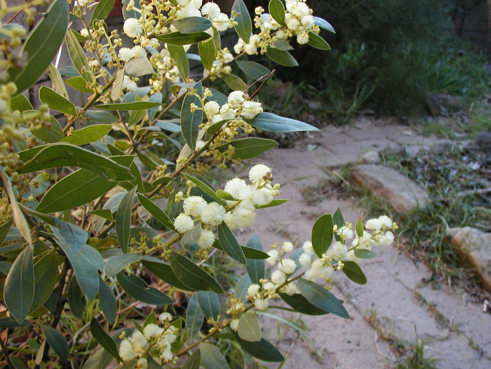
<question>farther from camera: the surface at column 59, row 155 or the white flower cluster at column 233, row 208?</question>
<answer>the white flower cluster at column 233, row 208</answer>
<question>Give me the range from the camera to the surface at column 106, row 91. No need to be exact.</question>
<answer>55 centimetres</answer>
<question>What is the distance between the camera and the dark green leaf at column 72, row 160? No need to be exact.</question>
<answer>39 centimetres</answer>
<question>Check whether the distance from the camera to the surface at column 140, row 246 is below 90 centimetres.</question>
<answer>yes</answer>
